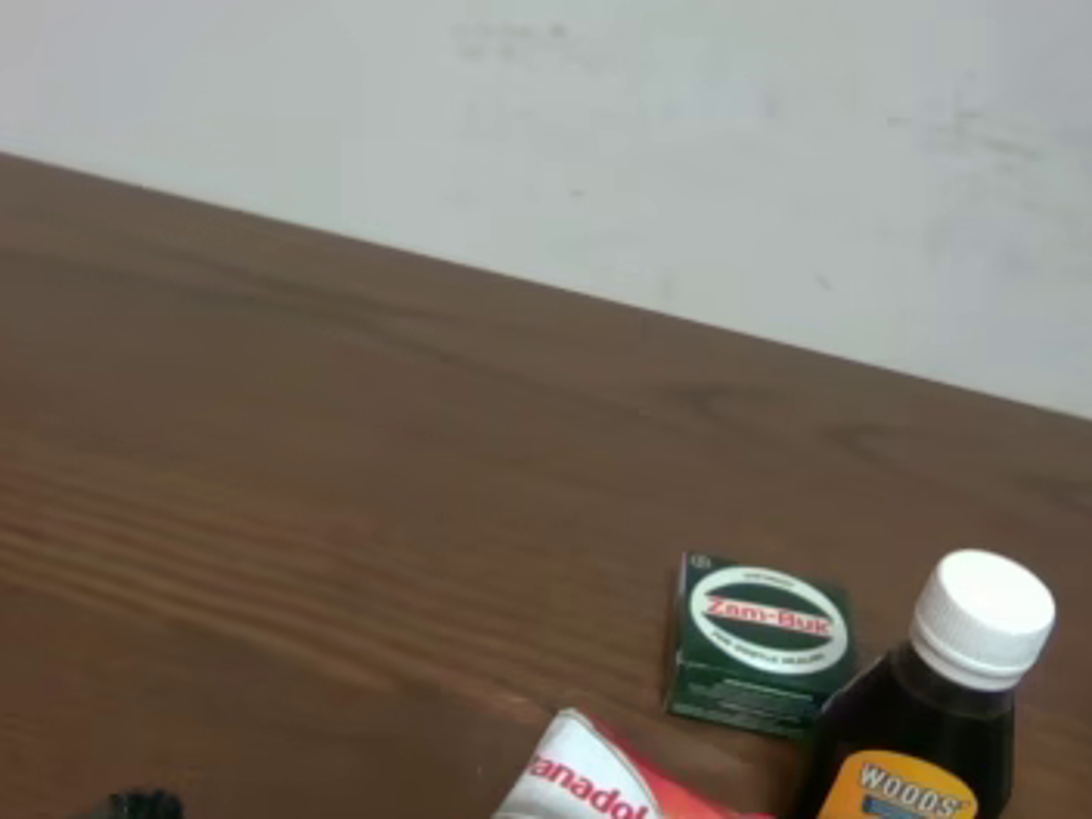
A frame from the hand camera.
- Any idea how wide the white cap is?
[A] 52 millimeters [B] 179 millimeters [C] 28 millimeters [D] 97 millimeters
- [C] 28 millimeters
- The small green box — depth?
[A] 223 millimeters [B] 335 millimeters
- [B] 335 millimeters
